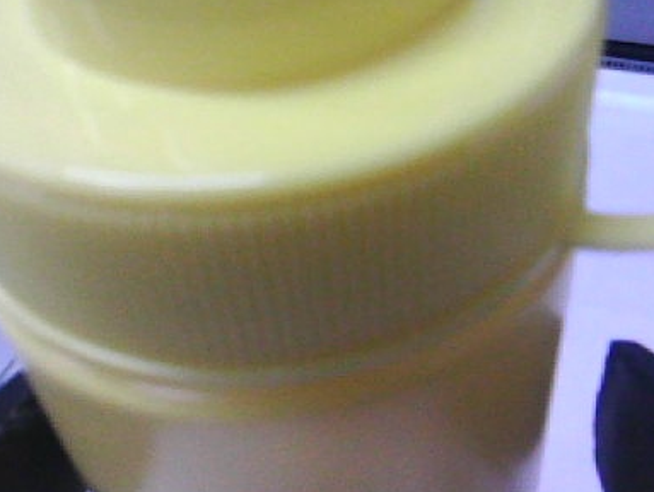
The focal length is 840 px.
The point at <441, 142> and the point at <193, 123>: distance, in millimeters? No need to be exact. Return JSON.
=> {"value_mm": 17}
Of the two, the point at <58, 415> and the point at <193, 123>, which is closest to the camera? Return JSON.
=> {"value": "point at <193, 123>"}
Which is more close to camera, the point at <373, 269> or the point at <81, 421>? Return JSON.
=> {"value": "point at <373, 269>"}
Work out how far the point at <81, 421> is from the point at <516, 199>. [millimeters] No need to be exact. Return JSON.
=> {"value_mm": 45}
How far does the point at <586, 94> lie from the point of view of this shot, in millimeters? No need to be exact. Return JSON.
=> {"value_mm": 74}
